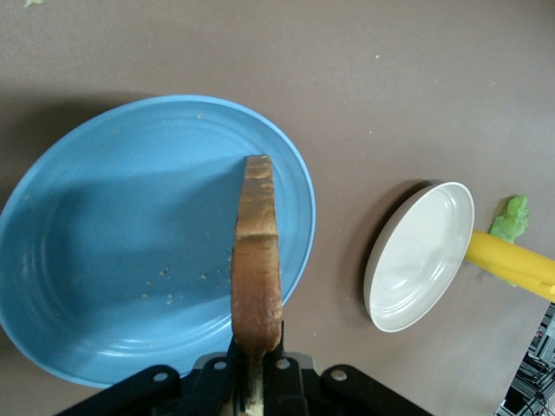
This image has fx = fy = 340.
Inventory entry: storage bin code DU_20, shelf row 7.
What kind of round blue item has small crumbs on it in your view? Plate
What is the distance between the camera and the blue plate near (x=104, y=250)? 20.8 cm
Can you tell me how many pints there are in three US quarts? There are six pints in three US quarts.
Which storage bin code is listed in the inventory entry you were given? DU_20
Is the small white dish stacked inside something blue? No, the white dish is off to the right by itself, apart from anything blue.
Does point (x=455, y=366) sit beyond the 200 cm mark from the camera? Nope
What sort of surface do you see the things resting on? They are resting on a plain greyish-brown surface that looks like a tabletop.
